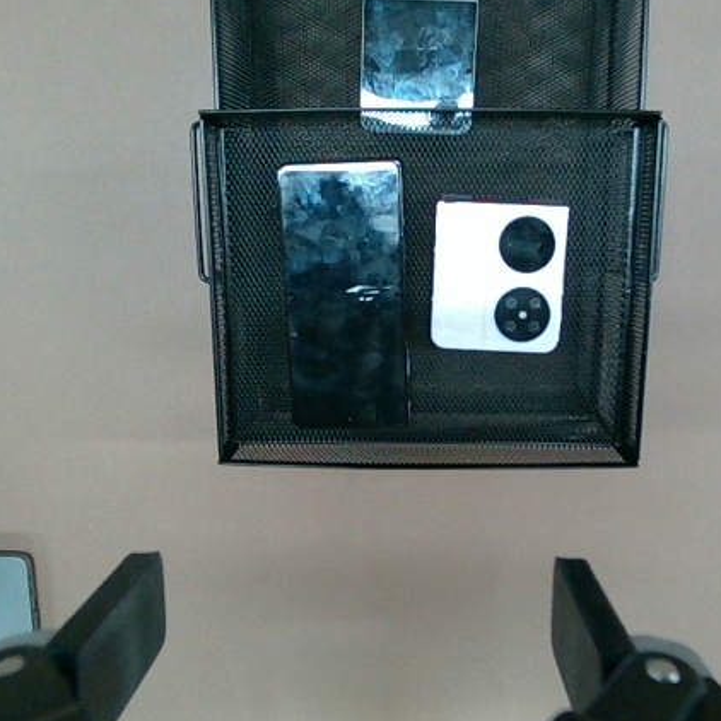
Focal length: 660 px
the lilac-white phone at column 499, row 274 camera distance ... 37.7 cm
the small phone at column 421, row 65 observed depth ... 41.8 cm
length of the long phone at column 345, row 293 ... 15.4 cm
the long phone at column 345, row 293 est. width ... 6.6 cm
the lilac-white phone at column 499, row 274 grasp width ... 7.5 cm
